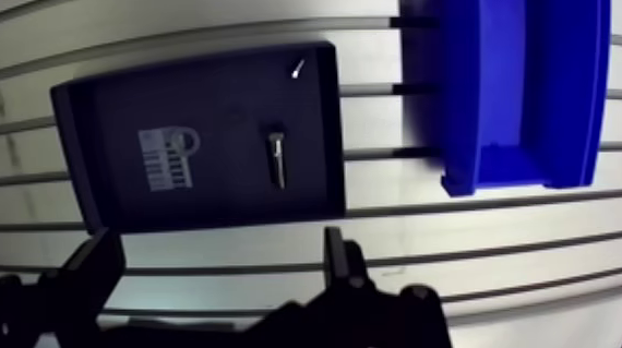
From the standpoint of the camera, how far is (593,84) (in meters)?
0.230

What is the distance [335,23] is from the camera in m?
0.289

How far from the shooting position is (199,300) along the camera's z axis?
14.49 inches

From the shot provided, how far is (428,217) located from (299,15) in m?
0.192

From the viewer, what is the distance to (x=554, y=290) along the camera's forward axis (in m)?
0.380

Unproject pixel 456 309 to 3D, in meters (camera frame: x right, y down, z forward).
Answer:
(0.145, 0.132, 0.381)

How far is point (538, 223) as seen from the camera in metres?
0.347

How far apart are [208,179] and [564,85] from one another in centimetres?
28.0

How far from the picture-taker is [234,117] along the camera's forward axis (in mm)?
300

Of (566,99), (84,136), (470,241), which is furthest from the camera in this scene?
(470,241)

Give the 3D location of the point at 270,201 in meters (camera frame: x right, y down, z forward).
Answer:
(-0.032, 0.021, 0.325)

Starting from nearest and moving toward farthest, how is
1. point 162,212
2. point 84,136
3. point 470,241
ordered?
1. point 84,136
2. point 162,212
3. point 470,241

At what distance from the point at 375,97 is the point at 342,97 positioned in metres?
0.025

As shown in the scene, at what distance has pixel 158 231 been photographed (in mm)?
315

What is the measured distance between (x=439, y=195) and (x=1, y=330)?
0.313 metres

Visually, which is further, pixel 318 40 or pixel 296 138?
pixel 296 138

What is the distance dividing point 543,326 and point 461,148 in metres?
0.265

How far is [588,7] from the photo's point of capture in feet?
0.716

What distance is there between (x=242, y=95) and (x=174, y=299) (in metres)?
0.205

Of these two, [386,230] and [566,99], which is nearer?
[566,99]

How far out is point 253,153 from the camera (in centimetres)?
31.1

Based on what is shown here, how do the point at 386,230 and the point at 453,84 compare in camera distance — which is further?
the point at 386,230

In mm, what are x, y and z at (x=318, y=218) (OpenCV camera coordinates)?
(5, 34, 319)
